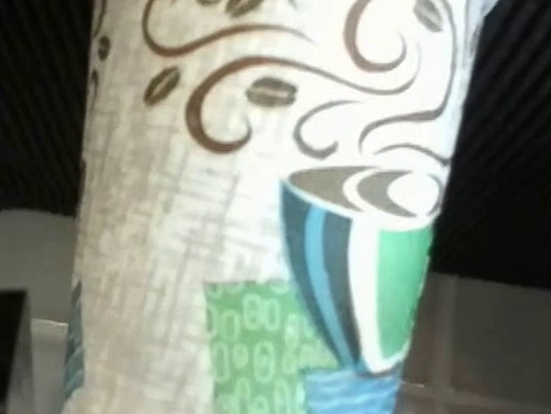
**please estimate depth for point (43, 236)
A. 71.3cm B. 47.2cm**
B

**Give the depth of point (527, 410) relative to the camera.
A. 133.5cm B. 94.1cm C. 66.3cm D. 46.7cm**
D

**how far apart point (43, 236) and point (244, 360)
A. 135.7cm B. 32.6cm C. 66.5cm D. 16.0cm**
B

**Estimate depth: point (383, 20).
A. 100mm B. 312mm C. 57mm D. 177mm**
D

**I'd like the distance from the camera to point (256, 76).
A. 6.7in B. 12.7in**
A

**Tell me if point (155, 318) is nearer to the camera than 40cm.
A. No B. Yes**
B

